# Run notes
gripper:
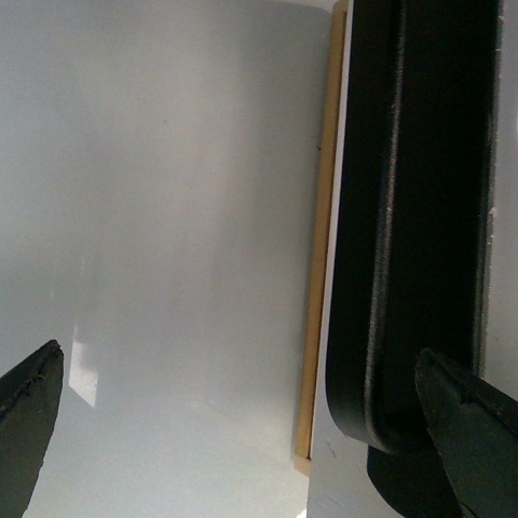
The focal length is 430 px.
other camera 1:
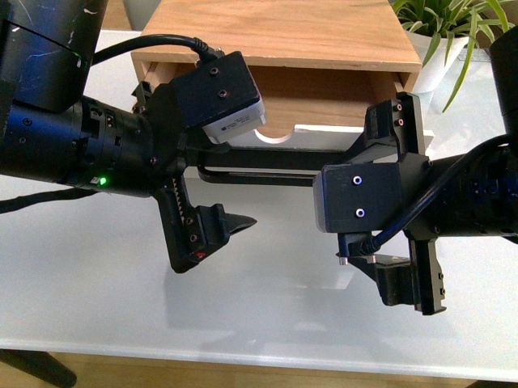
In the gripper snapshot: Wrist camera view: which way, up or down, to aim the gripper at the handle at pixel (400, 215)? Up.
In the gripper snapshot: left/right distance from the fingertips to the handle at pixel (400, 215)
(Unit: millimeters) 39 mm right.
